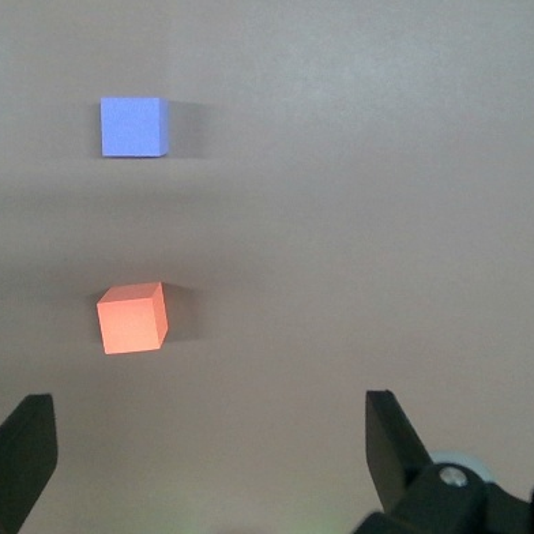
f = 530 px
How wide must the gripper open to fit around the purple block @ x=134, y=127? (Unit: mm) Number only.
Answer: 67
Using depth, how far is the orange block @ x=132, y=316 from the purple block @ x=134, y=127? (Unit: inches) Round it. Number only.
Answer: 8
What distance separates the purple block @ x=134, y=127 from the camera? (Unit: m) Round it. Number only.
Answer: 0.54
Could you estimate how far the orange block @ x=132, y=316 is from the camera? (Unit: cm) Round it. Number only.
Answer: 58
